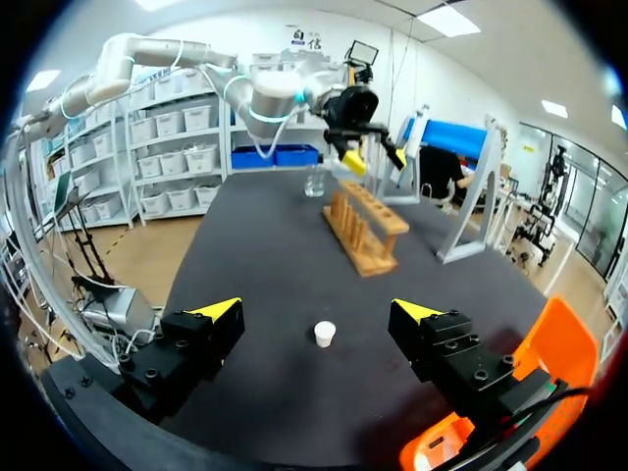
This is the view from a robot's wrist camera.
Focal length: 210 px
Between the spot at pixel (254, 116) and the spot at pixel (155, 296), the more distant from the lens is the spot at pixel (155, 296).
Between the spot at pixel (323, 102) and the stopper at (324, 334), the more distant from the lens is the spot at pixel (323, 102).
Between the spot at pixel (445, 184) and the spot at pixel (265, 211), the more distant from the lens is the spot at pixel (445, 184).
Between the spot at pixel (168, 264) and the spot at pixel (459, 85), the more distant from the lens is the spot at pixel (459, 85).
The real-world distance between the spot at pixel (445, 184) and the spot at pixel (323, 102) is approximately 177.4 cm.
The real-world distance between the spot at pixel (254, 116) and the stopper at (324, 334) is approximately 44.6 cm.
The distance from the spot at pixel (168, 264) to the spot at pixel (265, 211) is 142.5 cm.
